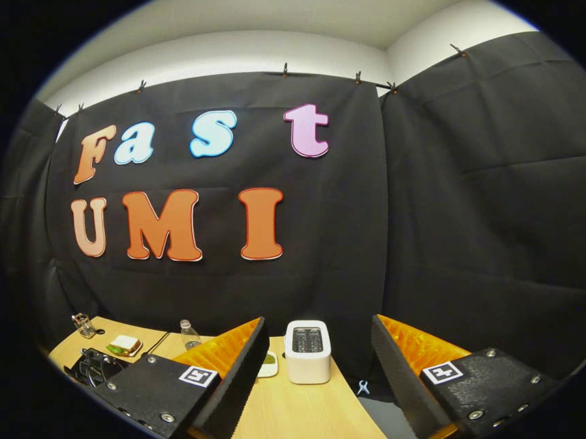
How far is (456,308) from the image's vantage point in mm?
482

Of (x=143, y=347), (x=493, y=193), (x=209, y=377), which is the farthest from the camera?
(x=143, y=347)

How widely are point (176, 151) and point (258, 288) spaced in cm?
71.7

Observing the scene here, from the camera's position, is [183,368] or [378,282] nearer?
[183,368]

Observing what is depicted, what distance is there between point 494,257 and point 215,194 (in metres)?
0.931

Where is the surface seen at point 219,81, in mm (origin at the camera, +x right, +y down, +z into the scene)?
(-358, -746, 838)

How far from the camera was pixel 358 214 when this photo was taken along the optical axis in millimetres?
823

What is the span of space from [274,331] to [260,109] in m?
1.036

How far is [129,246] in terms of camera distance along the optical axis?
776 mm

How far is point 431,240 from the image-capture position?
2.059 ft

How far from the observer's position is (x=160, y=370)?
0.061m

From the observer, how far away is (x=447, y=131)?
577 millimetres

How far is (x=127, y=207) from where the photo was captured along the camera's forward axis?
2.556 feet

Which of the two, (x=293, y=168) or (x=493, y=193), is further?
(x=293, y=168)

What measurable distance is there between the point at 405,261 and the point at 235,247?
2.049 feet

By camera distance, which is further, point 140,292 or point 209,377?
point 140,292

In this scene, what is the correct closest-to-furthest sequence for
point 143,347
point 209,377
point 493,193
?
point 209,377 < point 493,193 < point 143,347

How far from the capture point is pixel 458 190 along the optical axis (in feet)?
1.785

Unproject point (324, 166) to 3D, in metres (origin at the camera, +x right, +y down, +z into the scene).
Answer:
(0.118, -0.235, 0.838)

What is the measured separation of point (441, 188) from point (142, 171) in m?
1.148

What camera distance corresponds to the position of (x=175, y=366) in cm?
6.7

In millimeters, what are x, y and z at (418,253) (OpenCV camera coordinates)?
(425, 121, 674)

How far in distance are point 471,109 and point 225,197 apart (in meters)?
0.930
